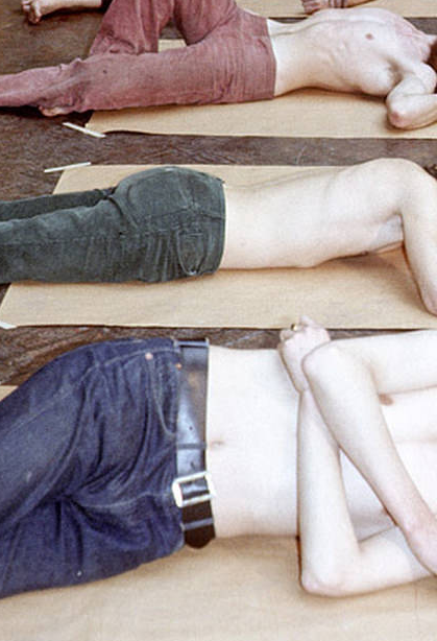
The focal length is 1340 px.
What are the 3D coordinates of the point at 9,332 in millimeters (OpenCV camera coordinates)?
(-498, 28, 3231)

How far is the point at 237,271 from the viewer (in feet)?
11.4

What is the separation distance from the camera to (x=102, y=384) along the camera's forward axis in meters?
2.32

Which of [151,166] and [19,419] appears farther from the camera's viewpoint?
[151,166]

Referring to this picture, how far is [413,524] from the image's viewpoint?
2.20 m

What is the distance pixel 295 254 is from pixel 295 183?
0.19m

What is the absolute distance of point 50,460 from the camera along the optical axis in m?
2.25

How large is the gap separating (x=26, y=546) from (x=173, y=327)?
3.31 feet

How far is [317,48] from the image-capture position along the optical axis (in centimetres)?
457

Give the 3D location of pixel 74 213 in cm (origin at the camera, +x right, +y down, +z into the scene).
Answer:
(-35, -26, 323)

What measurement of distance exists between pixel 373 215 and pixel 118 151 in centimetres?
129

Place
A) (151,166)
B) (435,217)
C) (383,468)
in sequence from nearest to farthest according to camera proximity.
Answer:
(383,468) → (435,217) → (151,166)

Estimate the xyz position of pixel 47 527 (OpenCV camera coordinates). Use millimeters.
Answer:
(-292, 353, 2338)

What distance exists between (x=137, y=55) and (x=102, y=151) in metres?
0.42

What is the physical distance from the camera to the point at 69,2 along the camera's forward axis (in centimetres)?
565

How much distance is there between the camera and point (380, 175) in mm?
3166

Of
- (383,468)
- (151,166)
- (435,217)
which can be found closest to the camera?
(383,468)

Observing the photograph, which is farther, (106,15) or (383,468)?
(106,15)

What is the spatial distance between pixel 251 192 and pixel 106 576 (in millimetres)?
1210

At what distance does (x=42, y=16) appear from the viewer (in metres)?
5.69

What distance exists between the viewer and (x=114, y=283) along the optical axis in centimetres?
341

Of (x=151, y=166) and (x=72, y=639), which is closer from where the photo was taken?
(x=72, y=639)

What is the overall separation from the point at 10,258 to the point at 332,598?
1.32 metres
